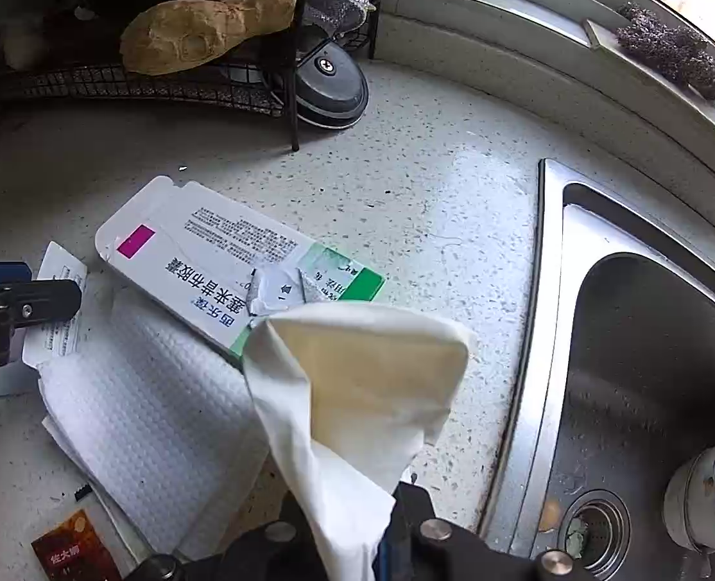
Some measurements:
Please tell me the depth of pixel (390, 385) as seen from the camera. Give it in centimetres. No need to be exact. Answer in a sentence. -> The distance between the lens and pixel (390, 385) is 8 centimetres.
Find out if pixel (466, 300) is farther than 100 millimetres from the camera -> Yes
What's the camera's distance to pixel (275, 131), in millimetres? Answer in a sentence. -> The distance between the lens and pixel (275, 131) is 222 millimetres.
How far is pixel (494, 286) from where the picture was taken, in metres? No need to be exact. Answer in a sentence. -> The estimated depth of pixel (494, 286) from the camera is 0.18 metres.
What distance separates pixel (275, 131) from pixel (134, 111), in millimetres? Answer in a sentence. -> distance from pixel (275, 131) to pixel (134, 111) is roughly 120 millimetres
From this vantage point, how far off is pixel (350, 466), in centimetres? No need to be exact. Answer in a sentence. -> Seen from the camera, pixel (350, 466) lies at a depth of 8 centimetres.
